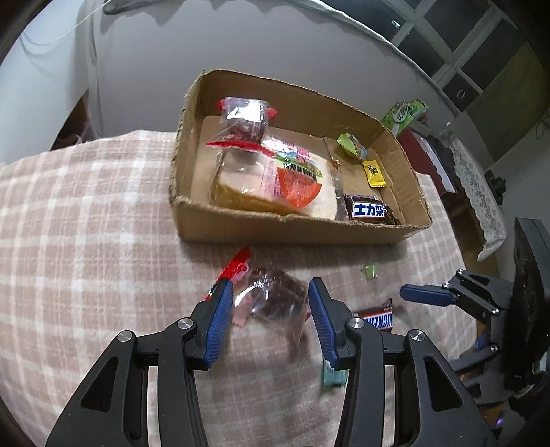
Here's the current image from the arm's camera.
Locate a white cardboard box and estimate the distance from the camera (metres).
Not visible.

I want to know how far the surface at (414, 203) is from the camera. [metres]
0.213

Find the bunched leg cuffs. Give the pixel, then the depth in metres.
Bunched leg cuffs not found.

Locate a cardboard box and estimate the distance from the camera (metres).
(285, 228), 0.136 m

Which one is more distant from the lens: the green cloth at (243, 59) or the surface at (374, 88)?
No green cloth in this image.

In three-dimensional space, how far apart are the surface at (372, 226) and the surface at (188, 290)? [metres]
0.144

